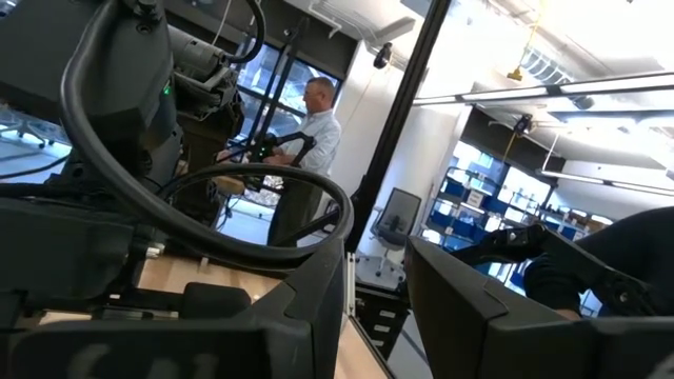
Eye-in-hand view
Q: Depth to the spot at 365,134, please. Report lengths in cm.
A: About 444.3cm.
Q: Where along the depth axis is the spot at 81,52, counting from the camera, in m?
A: Roughly 0.130m from the viewpoint.
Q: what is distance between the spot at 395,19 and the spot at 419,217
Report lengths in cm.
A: That's roughly 254.7cm.
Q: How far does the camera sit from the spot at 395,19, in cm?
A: Approximately 395.3cm.
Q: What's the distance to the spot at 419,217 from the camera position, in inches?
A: I'd estimate 188.0in.
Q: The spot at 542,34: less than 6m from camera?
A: yes
